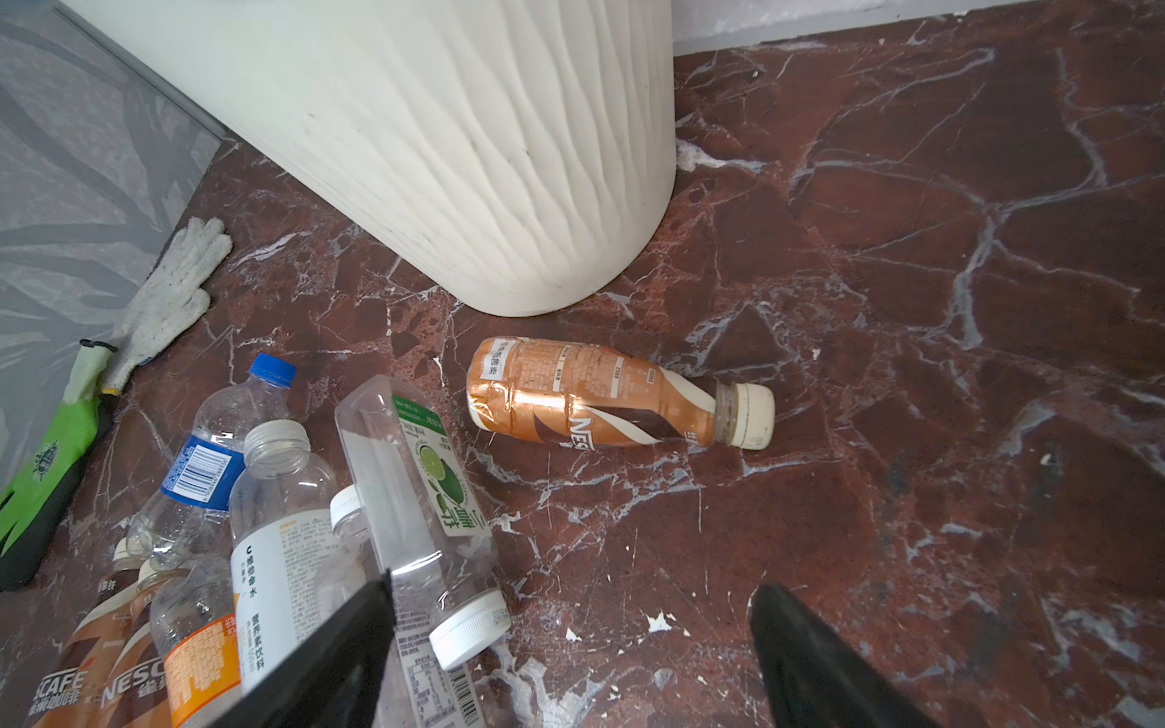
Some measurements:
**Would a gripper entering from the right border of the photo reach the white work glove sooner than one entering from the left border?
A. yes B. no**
B.

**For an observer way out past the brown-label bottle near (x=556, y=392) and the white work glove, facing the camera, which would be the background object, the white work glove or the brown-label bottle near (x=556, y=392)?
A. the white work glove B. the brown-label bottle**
B.

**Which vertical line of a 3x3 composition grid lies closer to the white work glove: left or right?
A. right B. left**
B.

